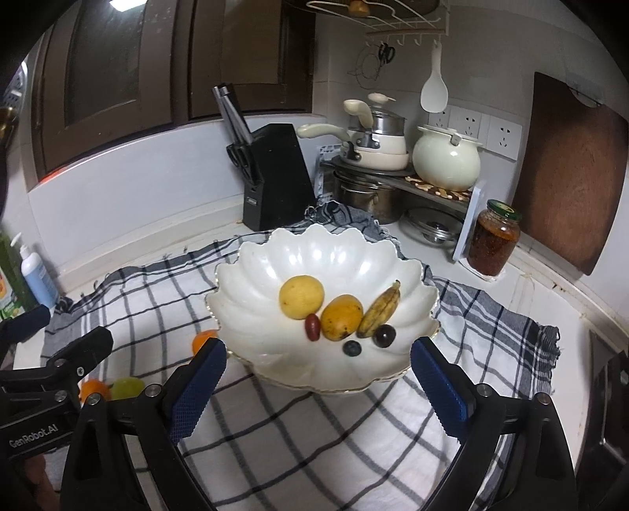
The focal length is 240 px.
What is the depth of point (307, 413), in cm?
22.3
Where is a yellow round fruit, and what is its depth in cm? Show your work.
Pixel: (301, 296)
Opposite edges: (278, 297), (324, 297)
Size in pixels = 324 - 278 = 46 px
True size ≈ 5.6 cm
Distance from the camera = focal length · true size / size in pixels = 240 · 5.6 / 46 = 29.2 cm
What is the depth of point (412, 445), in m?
0.19
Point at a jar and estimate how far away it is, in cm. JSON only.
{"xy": [493, 240], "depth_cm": 38.2}
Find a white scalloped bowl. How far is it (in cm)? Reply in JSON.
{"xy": [275, 256], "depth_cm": 37.9}
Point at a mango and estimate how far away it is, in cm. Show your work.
Pixel: (341, 317)
Opposite edges: (324, 335), (358, 300)
Size in pixels = √((358 - 324)² + (335 - 300)²) = 49 px
True size ≈ 6.1 cm
Distance from the camera = focal length · true size / size in pixels = 240 · 6.1 / 49 = 29.9 cm
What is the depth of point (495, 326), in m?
0.31
